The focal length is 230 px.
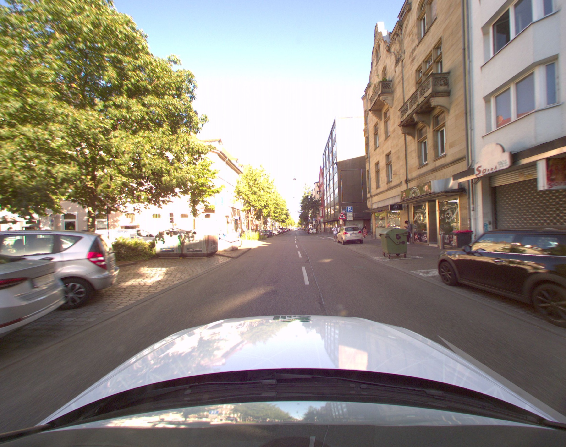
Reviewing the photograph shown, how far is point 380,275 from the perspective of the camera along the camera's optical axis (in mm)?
7078

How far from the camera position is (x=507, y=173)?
9.17 metres

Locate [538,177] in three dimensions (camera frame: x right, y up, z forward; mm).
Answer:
(7706, 1363, 6811)

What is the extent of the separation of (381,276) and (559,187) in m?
5.71

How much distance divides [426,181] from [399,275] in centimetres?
998

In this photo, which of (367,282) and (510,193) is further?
(510,193)

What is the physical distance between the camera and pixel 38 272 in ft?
10.3

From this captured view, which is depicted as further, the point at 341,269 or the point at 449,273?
the point at 341,269

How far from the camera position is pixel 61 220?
26751 millimetres

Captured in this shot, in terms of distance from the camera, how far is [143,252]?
12652 millimetres

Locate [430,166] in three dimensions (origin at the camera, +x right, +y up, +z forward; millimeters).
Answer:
(8995, 3413, 13937)

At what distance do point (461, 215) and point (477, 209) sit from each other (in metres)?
1.11

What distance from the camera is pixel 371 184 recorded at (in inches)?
981

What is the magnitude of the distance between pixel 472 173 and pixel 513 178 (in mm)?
1437

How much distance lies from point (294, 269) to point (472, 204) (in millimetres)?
8862

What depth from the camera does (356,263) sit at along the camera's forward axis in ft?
32.2

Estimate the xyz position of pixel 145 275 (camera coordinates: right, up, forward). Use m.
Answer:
(-4.59, -1.74, 7.85)

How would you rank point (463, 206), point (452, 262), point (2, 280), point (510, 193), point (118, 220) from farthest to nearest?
point (118, 220) → point (463, 206) → point (510, 193) → point (452, 262) → point (2, 280)

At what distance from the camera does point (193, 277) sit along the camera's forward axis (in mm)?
7535

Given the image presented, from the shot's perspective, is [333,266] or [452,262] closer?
[452,262]

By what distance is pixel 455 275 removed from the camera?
5563 mm

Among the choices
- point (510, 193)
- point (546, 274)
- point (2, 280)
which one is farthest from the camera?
point (510, 193)

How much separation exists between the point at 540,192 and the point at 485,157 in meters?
2.16
